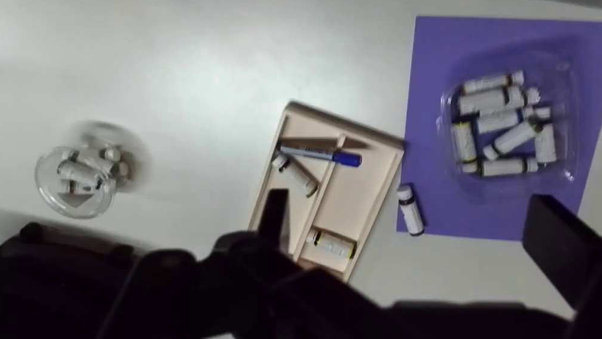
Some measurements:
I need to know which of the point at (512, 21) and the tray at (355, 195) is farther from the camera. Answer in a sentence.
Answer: Between the point at (512, 21) and the tray at (355, 195), the one lying at greater depth is the tray at (355, 195).
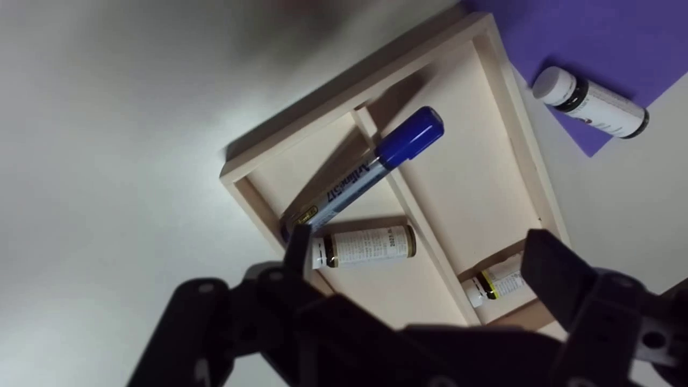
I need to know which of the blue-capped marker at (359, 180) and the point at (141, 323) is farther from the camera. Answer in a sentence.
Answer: Between the blue-capped marker at (359, 180) and the point at (141, 323), the one lying at greater depth is the point at (141, 323).
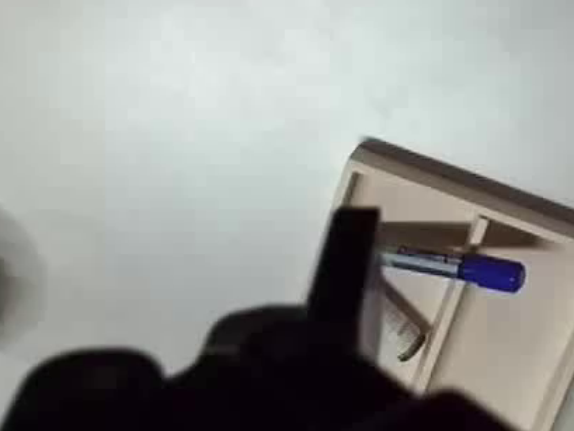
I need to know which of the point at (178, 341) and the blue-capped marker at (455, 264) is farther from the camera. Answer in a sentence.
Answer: Between the point at (178, 341) and the blue-capped marker at (455, 264), the one lying at greater depth is the point at (178, 341).
